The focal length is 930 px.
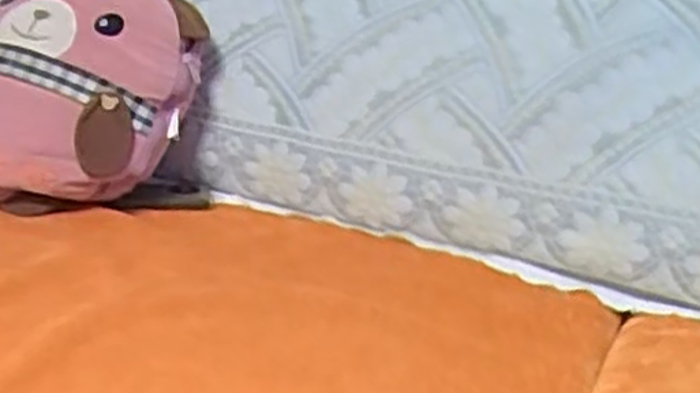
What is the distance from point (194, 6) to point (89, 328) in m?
0.523

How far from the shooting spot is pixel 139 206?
1059 mm

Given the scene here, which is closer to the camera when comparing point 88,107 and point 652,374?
point 652,374

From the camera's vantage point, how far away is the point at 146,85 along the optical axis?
107.3cm

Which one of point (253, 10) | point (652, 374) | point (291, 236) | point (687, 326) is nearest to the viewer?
point (652, 374)

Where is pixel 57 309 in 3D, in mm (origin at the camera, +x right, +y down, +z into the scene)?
(-237, 91, 755)

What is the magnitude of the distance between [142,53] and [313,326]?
45.4cm

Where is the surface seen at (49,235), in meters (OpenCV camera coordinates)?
(-0.300, 0.039, 0.927)

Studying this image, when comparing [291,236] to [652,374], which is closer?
[652,374]

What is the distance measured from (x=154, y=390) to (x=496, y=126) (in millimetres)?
482

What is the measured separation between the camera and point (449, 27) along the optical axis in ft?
3.359

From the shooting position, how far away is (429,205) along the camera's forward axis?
1.018 m

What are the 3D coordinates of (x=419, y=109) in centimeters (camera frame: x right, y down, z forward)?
(7.6, -9.5, 101.5)

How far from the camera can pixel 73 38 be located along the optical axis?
103.0 centimetres

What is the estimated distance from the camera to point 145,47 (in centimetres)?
106.6

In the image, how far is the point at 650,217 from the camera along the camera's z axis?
36.44 inches

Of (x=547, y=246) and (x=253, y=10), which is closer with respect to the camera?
(x=547, y=246)

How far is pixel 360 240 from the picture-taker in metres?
1.022

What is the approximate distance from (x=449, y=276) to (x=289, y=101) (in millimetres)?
282

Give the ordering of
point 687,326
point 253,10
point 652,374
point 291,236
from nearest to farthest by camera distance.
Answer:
point 652,374 < point 687,326 < point 291,236 < point 253,10

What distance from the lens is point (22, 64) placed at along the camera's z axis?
1038mm

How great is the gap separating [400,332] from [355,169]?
30.2cm

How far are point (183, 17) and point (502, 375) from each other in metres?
0.601
